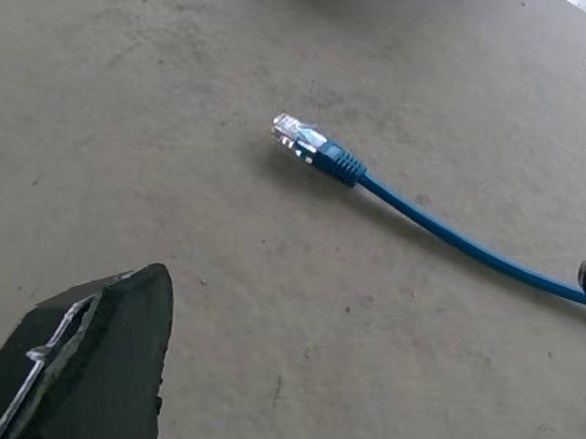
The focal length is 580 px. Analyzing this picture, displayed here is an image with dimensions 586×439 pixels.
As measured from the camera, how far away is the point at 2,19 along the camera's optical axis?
25.3cm

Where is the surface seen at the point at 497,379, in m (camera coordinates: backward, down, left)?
(-0.192, 0.054, -0.069)

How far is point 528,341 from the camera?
20.1cm

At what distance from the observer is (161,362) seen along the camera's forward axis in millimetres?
96

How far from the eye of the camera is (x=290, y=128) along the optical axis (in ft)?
0.733

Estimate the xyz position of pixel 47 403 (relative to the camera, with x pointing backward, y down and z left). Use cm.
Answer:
(-6.1, 1.9, 2.6)

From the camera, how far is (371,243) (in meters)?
0.214

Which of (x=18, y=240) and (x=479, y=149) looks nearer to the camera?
(x=18, y=240)

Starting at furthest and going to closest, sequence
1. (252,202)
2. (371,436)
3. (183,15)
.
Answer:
(183,15) → (252,202) → (371,436)

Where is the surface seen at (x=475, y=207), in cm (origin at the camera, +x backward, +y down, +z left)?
(-22.8, -0.5, -7.3)

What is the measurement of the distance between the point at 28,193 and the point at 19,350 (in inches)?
6.13

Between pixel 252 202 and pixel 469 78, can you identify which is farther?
pixel 469 78

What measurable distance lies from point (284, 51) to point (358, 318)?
129mm

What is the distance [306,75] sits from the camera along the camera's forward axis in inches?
10.01

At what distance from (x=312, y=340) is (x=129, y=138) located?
106 mm

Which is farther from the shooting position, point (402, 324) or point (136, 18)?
point (136, 18)

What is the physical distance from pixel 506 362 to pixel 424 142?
0.095 m

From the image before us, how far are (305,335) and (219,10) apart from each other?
16.3 cm

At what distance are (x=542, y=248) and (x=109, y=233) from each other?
0.535 ft

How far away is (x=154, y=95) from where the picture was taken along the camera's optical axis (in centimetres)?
23.8

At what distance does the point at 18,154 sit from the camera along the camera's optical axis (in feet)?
0.714

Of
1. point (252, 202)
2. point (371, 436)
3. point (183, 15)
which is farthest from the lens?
point (183, 15)

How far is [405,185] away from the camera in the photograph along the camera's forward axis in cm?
22.8
